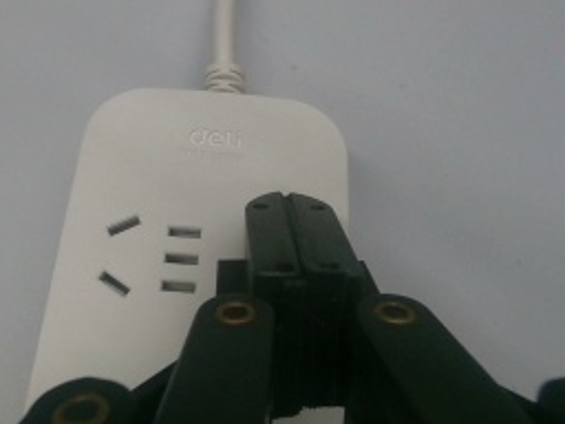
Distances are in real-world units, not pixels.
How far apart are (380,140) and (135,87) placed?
8.6 cm

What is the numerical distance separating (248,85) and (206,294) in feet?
0.289

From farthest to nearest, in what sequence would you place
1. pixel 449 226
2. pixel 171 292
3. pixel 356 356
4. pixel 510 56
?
pixel 510 56, pixel 449 226, pixel 171 292, pixel 356 356

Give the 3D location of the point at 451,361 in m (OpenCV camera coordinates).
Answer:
(0.021, 0.019, 0.064)

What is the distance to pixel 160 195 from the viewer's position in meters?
0.117

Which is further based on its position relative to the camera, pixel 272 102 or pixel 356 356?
pixel 272 102

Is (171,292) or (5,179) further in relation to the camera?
(5,179)

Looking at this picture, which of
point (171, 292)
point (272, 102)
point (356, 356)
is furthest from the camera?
point (272, 102)

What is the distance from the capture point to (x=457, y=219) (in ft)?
0.532

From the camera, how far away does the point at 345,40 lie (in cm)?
18.3

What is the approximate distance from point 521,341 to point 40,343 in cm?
13.3

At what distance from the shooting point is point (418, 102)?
0.177 m

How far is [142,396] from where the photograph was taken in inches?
2.51

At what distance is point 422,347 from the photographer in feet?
0.217

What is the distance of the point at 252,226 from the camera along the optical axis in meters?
0.088

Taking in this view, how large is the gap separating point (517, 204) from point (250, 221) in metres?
0.114

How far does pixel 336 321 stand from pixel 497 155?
122mm

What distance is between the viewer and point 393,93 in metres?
0.177

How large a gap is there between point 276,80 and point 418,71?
2.10 inches

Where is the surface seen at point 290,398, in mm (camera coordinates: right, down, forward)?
(1, 31, 80)

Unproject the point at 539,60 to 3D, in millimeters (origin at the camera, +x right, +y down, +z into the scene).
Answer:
(97, -58, 193)

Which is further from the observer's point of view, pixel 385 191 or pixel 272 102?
pixel 385 191

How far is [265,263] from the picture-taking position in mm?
78
